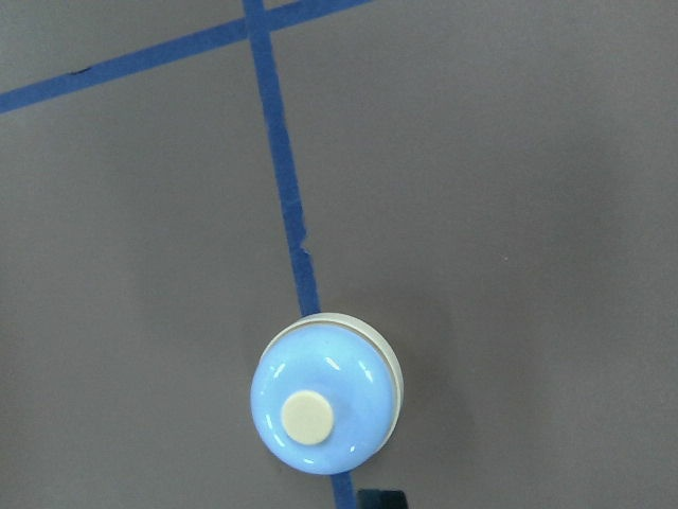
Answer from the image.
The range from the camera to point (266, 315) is 0.226 metres.
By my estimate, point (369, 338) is 0.201 metres from the camera.
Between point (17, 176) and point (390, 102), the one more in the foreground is point (390, 102).
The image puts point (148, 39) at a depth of 0.234 metres.
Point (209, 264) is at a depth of 0.231 metres.
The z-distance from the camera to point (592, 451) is 0.198 metres.
